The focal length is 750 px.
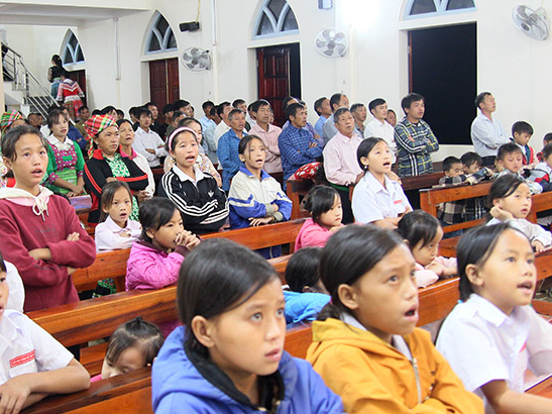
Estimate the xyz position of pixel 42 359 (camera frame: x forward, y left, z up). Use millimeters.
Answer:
(2147, 684, -450)

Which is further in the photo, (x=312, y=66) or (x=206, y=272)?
(x=312, y=66)

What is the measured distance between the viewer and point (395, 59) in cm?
1068

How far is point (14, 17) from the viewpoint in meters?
13.4

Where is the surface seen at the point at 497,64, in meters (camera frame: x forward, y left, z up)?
(9.73, -2.75, 1.79)

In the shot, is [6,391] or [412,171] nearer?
[6,391]

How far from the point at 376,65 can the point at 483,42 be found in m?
1.61

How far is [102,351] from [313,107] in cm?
863

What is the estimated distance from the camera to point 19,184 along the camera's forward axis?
3018 mm

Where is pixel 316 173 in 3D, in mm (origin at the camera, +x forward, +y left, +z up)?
(7480, -391, 334)

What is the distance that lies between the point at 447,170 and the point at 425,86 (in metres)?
3.82

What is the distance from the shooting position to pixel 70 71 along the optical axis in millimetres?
16513

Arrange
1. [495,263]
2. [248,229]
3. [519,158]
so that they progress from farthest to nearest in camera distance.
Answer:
[519,158] > [248,229] > [495,263]

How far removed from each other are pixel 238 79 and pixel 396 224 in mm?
8839

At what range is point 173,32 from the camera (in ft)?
45.2

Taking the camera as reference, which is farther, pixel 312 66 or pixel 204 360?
pixel 312 66

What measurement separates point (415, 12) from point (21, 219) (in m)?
8.60

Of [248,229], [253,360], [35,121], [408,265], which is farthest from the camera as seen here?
[35,121]

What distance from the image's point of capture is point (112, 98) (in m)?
15.0

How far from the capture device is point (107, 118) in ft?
16.7

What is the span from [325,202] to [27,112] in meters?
13.1

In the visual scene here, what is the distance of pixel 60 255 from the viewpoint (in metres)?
2.91

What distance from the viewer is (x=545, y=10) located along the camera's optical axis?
9.15 meters
